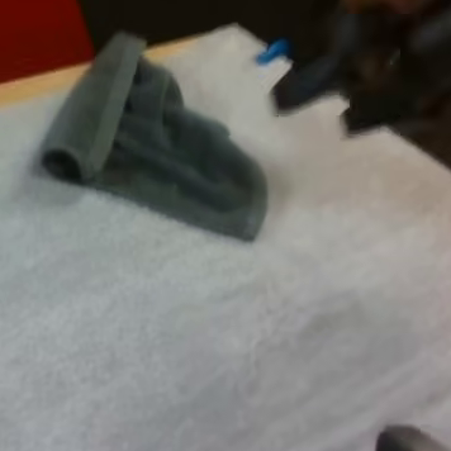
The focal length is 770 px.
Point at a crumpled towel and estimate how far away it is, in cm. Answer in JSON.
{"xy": [158, 139], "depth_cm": 64.0}
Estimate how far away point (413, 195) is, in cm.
62.9
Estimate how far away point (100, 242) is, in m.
0.55
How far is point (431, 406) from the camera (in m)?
0.48
